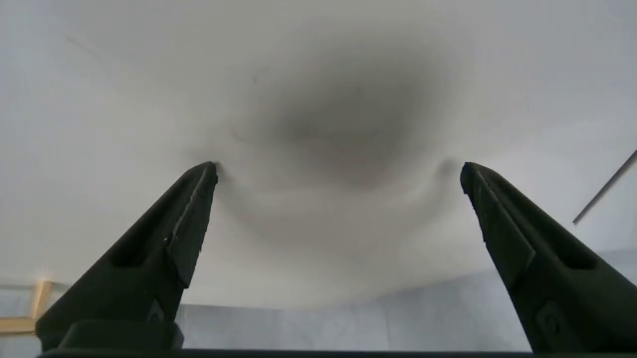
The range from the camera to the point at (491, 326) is 59 cm.
